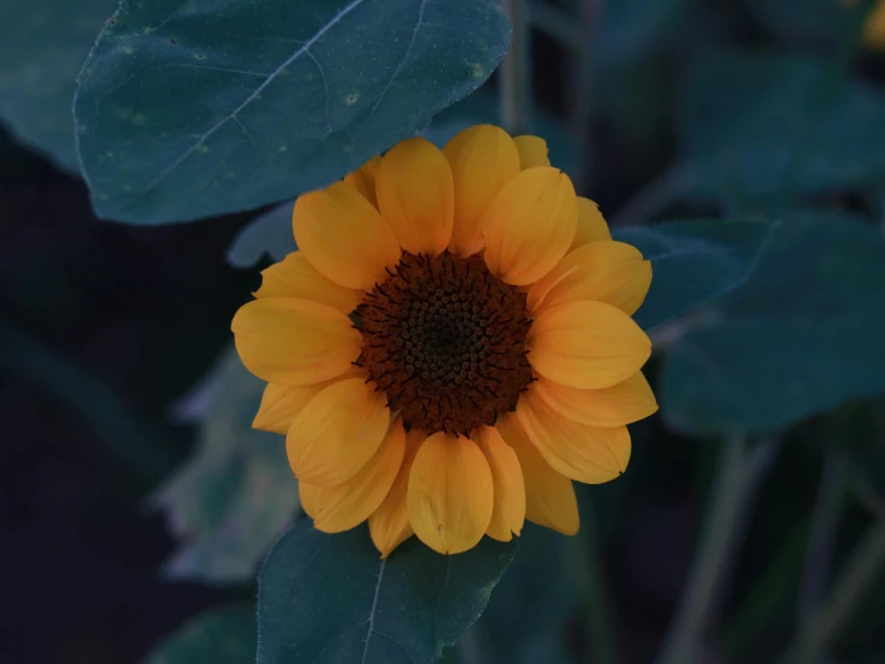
Input: Distance, the yellow petal @ (294,340) to the flower disc florets @ (445,343)? Give it in inches.
Output: 1.9 in
Input: Estimate depth: the small green leaf @ (229,482). Give it in inches.
Output: 20.7 in
Input: At what distance from the camera does the yellow flower @ (449,344) appear? Give it in inches.
Output: 14.8 in
